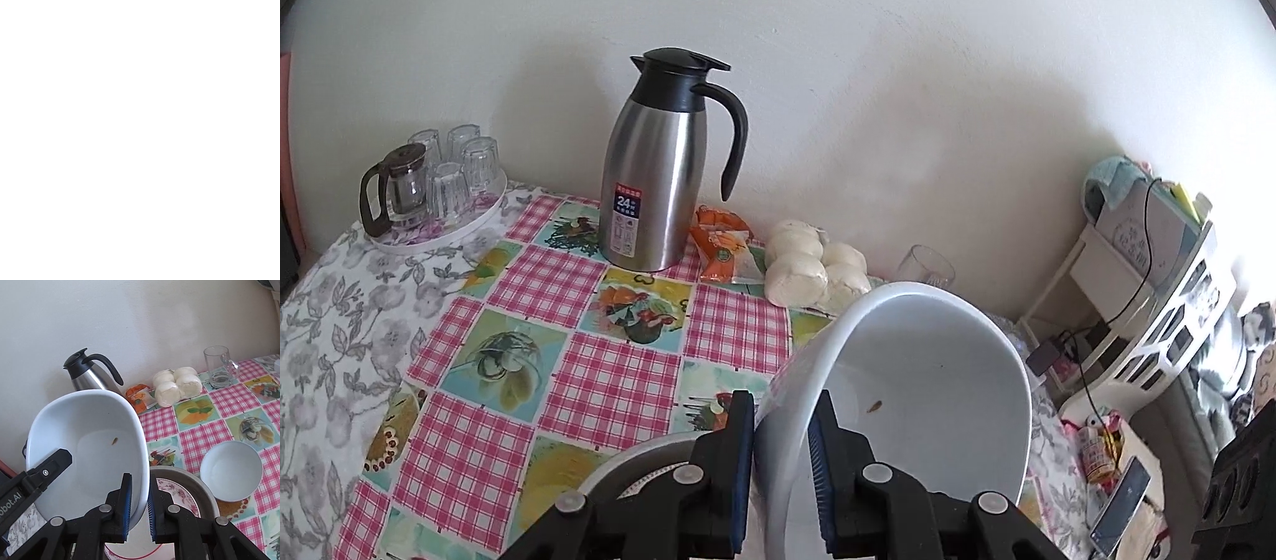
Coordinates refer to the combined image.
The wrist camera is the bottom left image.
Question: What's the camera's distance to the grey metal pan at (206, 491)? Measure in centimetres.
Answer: 21.5 cm.

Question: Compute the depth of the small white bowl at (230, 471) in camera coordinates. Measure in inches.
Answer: 9.7 in.

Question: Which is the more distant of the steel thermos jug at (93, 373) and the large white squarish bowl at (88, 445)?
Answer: The steel thermos jug.

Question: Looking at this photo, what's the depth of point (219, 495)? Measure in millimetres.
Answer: 220 mm.

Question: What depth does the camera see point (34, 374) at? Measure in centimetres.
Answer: 59.2 cm.

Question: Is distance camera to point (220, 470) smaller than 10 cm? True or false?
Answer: False.

